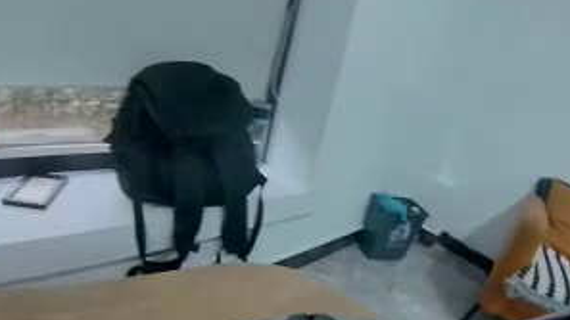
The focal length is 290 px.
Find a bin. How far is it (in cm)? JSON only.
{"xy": [392, 227], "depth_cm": 127.9}
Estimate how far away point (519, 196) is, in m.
1.32
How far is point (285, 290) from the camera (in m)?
0.42
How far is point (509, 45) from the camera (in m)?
1.26
